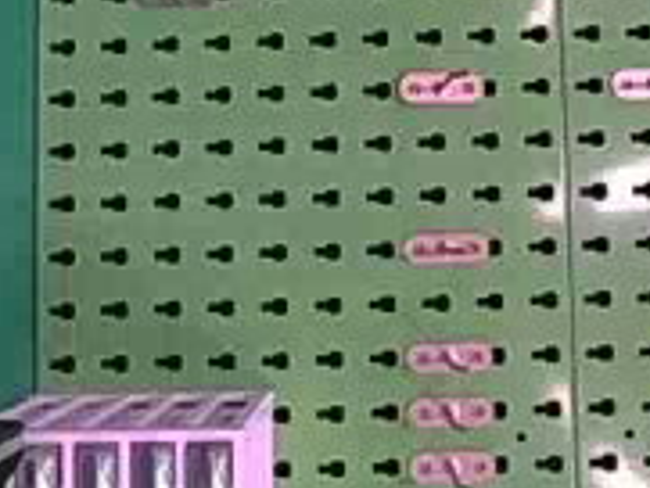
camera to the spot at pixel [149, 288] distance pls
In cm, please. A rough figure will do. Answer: around 74 cm
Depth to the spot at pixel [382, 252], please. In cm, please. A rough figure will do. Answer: around 74 cm
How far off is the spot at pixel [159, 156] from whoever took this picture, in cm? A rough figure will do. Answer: around 73 cm
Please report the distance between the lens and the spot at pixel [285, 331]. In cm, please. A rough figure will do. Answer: around 73 cm
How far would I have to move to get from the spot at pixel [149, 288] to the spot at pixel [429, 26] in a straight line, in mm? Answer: around 359 mm
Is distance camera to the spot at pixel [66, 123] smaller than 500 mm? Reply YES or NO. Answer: NO
